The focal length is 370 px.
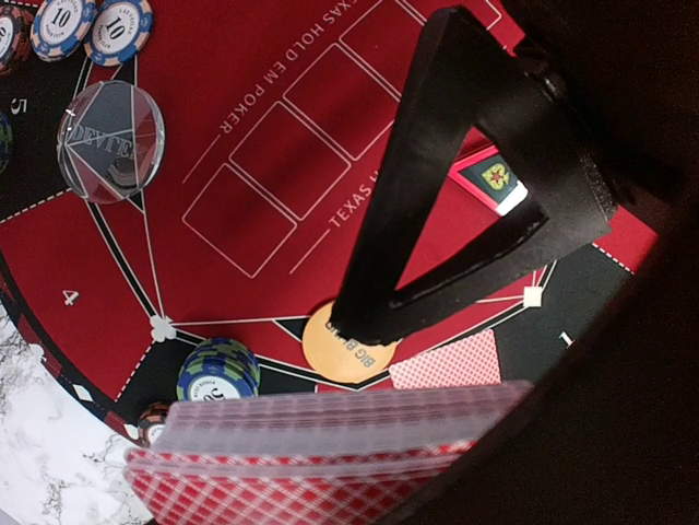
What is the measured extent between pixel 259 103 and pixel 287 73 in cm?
1.9

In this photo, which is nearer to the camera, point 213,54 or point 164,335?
point 213,54

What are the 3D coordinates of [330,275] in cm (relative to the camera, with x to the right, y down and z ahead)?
(-1.3, 0.2, 17.9)

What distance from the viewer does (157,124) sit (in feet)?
0.473

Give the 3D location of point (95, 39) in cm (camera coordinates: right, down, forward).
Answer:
(-13.0, -11.4, 12.7)

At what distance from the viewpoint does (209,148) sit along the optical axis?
155 mm

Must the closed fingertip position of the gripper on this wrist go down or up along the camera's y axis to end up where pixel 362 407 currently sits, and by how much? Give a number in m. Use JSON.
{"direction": "up", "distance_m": 0.033}

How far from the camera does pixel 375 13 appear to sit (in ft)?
0.470

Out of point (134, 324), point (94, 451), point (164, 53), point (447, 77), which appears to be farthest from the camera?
point (94, 451)

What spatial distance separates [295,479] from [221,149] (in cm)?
15.2

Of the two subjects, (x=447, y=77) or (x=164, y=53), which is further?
(x=164, y=53)

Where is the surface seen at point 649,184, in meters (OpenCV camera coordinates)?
(0.059, -0.017, 0.056)

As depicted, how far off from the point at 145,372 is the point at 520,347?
0.223 meters

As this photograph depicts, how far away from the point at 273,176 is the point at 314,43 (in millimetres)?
65

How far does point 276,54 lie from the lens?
14.5 centimetres

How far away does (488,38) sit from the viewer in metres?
0.058

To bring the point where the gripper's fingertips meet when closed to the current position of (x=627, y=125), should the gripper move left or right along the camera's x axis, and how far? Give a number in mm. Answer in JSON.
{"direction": "right", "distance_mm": 47}

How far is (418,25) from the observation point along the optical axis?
0.147 m

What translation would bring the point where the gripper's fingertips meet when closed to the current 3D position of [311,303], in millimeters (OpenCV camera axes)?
(-23, -37, 90)

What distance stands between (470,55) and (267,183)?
121mm

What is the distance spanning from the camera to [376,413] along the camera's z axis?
49mm

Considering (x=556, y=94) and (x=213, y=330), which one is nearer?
(x=556, y=94)

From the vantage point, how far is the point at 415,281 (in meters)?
0.092

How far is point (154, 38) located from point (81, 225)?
0.337 feet

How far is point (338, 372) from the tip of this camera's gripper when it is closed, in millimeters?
100

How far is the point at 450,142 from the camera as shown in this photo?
0.068 metres

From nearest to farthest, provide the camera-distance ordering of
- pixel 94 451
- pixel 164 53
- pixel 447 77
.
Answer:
pixel 447 77
pixel 164 53
pixel 94 451
